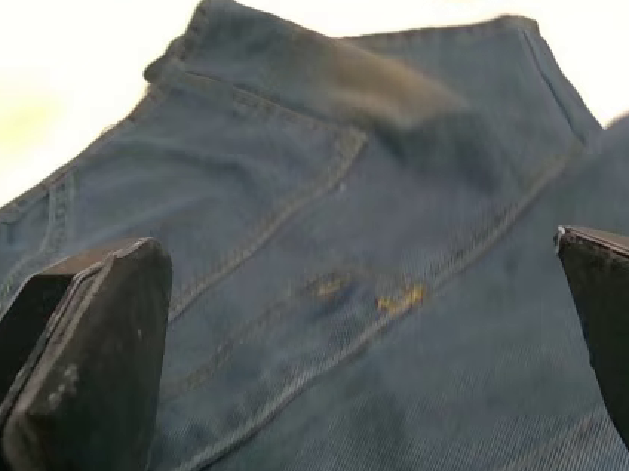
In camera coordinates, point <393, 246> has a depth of 24.6cm.
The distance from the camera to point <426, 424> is 18.5cm.
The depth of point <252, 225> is 26.9cm.
